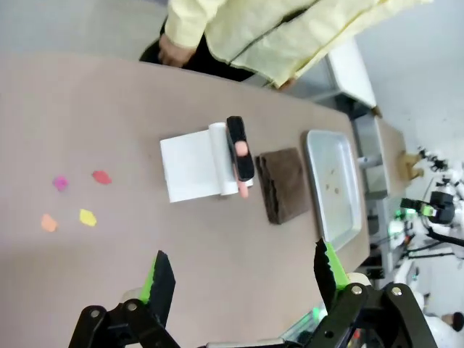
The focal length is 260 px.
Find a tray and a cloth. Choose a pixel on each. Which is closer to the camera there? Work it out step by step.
Tray: pixel (332, 170), depth ≈ 81.9 cm
Cloth: pixel (286, 195), depth ≈ 60.2 cm
Comparison: 60.2 < 81.9
Answer: cloth
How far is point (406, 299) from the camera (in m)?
0.08
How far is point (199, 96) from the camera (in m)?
0.48
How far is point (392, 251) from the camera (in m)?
1.82
